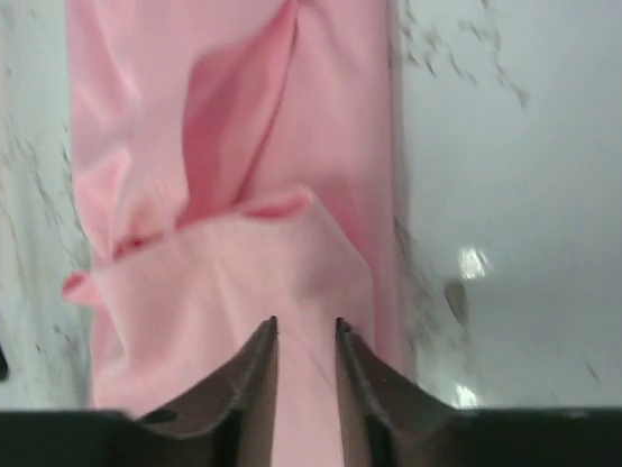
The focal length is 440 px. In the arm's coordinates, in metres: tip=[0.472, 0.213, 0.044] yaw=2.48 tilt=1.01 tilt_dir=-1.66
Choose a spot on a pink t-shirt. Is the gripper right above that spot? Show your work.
Pink t-shirt: at (226, 292)
Going straight down, the gripper lands at: (334, 324)
Offset right in the image ≈ -0.048 m
Offset up in the image ≈ 0.010 m
Image right, in the arm's axes = (cos(yaw), sin(yaw)) = (cos(2.48), sin(2.48)) = (-0.789, 0.614)
Image up, in the arm's axes = (-sin(yaw), cos(yaw)) = (-0.614, -0.789)
Move = offset right × image right + offset up × image up = -0.048 × (-0.789, 0.614) + 0.010 × (-0.614, -0.789) = (0.032, -0.037) m
Target = tip + move = (0.472, 0.213) + (0.032, -0.037) = (0.504, 0.176) m
Distance to move = √(0.032² + (-0.037)²) = 0.049 m
Lined up (within 0.02 m)? 0.049 ≥ 0.02, so no
